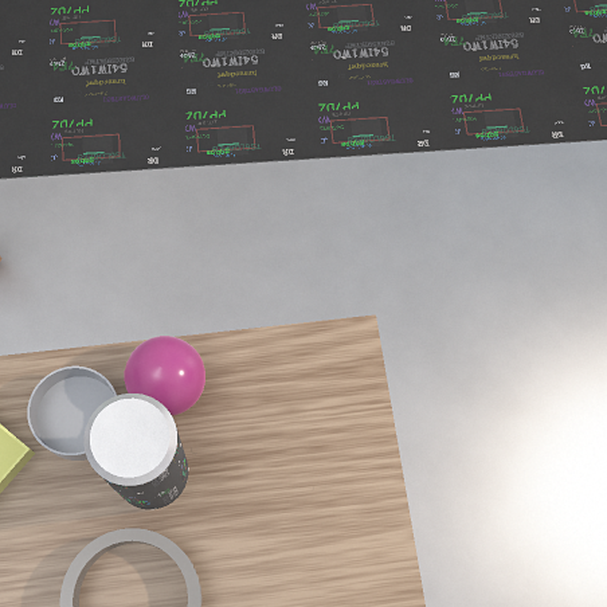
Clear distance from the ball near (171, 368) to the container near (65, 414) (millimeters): 8 mm
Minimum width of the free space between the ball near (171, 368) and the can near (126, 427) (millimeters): 10 mm
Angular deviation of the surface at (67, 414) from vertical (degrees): 90°
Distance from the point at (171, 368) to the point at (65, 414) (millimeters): 96 mm
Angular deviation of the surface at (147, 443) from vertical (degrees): 90°
